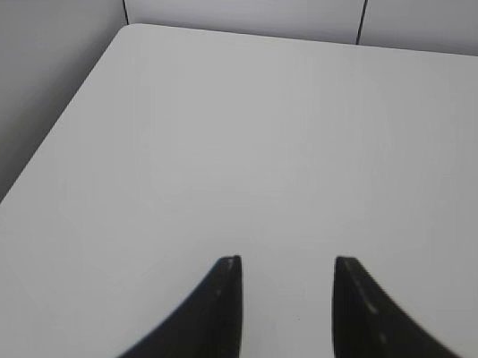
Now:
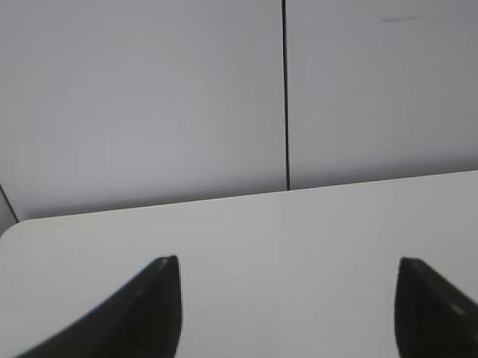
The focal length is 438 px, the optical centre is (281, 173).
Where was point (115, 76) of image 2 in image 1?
out of view
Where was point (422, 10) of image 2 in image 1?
out of view
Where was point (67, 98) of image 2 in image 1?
out of view
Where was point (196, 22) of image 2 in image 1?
out of view
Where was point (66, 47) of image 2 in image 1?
out of view
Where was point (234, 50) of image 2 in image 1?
out of view
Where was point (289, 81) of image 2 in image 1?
out of view
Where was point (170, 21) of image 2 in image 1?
out of view
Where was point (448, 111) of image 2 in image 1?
out of view
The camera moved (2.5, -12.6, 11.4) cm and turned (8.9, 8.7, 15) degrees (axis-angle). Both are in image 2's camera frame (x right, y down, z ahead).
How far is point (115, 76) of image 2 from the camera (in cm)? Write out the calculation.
Same point in image 1: out of view, so can't triangulate
Depth by eye ≈ 49.7 cm
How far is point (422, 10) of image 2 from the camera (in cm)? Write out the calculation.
Same point in image 1: out of view, so can't triangulate
Depth by eye ≈ 49.8 cm
